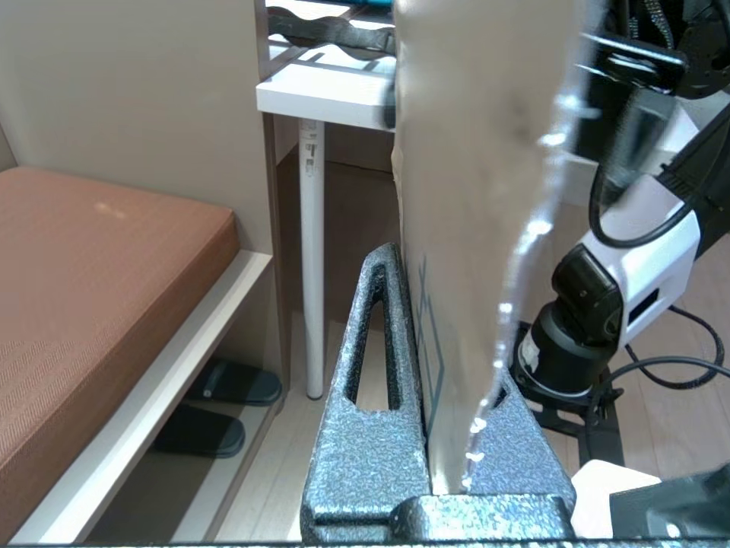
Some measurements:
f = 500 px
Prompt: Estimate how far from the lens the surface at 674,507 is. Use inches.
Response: around 7.2 in

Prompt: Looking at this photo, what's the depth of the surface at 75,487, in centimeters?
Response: around 50.8 cm

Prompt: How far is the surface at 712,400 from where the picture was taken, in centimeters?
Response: around 121.3 cm

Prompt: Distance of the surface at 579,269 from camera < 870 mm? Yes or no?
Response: yes

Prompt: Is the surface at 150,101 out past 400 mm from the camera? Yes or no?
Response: yes

